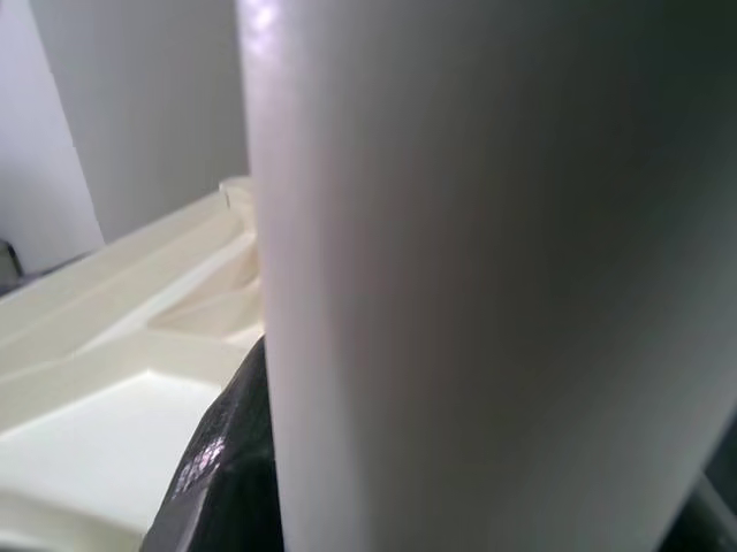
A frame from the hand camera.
From the viewpoint of this photo, the leg near [484, 276] is 6.4 centimeters away.
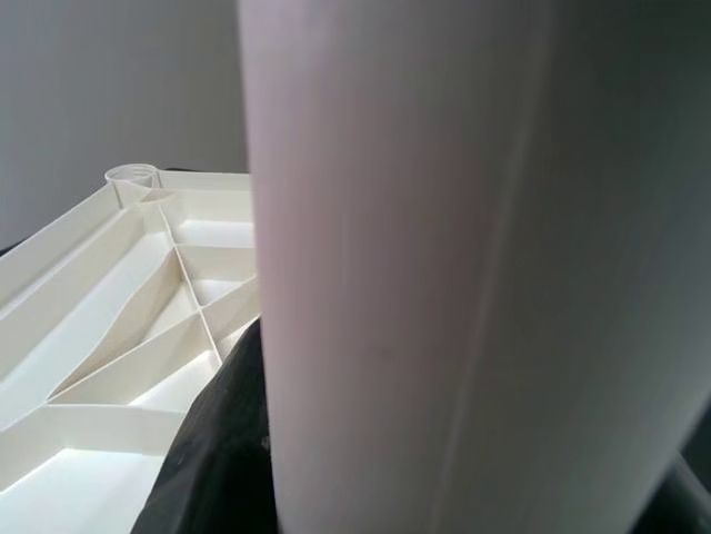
From the viewpoint of this photo, the point at [432, 161] is 4.7 centimeters away.
